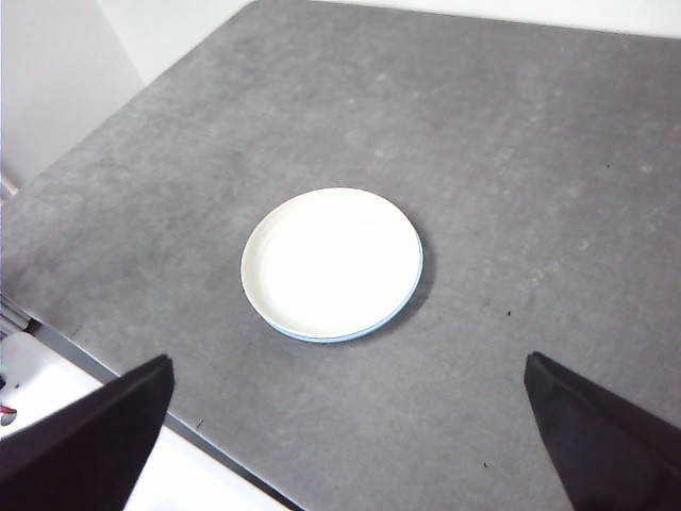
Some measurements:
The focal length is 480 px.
If the gripper moves 97 centimetres in the direction it points, is it still short of the white plate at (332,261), or not?
nope
Where does the white plate sit laterally compared with the fingertips? Measure in centimeters. Leave out the unit. Use signs: + is right.
-1.9
